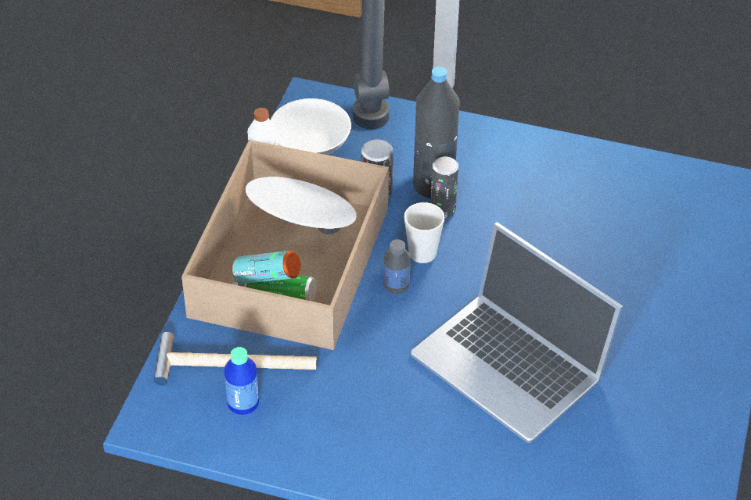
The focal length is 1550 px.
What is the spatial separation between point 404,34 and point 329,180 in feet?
5.031

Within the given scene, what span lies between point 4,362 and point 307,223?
1110 mm

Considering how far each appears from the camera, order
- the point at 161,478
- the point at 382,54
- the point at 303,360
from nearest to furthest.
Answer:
the point at 303,360 < the point at 382,54 < the point at 161,478

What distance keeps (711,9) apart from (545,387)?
2221mm

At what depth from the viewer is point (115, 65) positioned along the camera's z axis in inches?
179.07

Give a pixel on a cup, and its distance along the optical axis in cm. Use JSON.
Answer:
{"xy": [423, 230], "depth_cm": 305.4}

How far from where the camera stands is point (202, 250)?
301.6 centimetres

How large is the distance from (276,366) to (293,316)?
10.0cm

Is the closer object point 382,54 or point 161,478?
point 382,54

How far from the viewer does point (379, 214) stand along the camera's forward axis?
10.355 feet

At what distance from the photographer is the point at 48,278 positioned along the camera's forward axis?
3.964 m

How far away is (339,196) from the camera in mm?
3181

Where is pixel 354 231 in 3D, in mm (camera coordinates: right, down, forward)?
(-43, -38, 3193)

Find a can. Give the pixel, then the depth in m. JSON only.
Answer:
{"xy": [266, 267], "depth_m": 2.932}

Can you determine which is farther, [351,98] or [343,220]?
[351,98]

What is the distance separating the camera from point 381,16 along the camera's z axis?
3.201 metres

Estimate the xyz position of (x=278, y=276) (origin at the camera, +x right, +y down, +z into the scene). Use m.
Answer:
(-0.184, 0.050, 2.928)

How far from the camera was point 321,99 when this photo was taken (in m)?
3.395

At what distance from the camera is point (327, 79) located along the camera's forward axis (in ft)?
14.807
